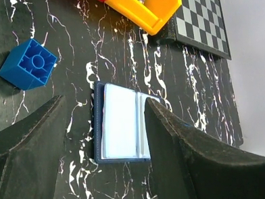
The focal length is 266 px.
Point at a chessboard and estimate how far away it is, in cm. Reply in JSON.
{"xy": [201, 1], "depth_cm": 65.9}
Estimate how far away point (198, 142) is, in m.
0.083
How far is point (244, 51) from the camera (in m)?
0.767
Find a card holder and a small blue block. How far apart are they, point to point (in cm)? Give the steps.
Card holder: at (123, 123), depth ≈ 36.2 cm
Small blue block: at (30, 64), depth ≈ 23.9 cm
Offset across the image ≈ 12.0 cm
Depth offset = 36.2 - 23.9 = 12.3 cm
Straight-line distance = √(offset across the image² + depth offset²) = √(12.0² + 12.3²) = 17.2 cm
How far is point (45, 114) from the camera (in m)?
0.112
